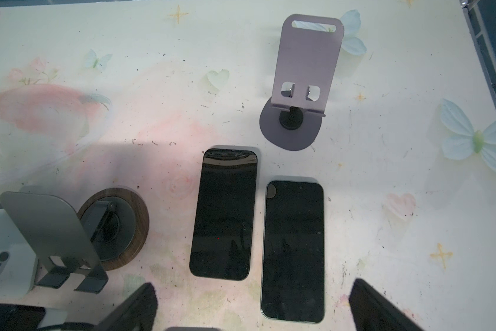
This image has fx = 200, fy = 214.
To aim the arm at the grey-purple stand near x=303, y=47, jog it 54 millimetres to the right and 105 millimetres up.
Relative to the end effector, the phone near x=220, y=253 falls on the left.
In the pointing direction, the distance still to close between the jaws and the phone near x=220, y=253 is 112 millimetres.
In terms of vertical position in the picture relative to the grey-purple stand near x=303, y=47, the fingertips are further down.
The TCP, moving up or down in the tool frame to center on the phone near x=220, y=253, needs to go 96 millimetres down.
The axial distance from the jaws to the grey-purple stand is 170 millimetres.
